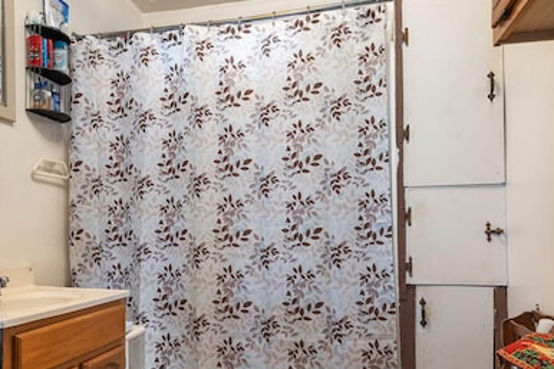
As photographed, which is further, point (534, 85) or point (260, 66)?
point (260, 66)

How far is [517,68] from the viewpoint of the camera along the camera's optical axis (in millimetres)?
1572

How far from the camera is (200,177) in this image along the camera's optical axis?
1906 mm

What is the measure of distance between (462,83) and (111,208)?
1.61m

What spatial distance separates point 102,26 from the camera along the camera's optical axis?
245cm

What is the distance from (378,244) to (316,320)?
42 centimetres

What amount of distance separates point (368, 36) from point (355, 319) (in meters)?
1.17

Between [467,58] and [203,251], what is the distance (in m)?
1.31

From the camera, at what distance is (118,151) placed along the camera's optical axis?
203 cm

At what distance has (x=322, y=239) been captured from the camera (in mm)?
1803

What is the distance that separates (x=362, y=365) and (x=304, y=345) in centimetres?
25

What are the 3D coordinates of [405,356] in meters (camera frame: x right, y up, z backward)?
(0.51, -0.69, -1.65)

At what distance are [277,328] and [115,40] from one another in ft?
5.17

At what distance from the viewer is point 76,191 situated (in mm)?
2023

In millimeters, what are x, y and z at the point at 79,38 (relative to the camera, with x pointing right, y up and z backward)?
(-997, 727, -2138)

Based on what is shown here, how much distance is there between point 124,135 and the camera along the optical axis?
6.69ft

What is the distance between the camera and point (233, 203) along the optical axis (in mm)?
1873

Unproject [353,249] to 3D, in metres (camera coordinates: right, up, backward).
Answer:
(0.32, -0.28, -1.78)

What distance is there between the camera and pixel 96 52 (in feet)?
6.84

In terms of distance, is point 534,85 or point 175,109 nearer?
point 534,85

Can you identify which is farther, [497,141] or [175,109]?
[175,109]
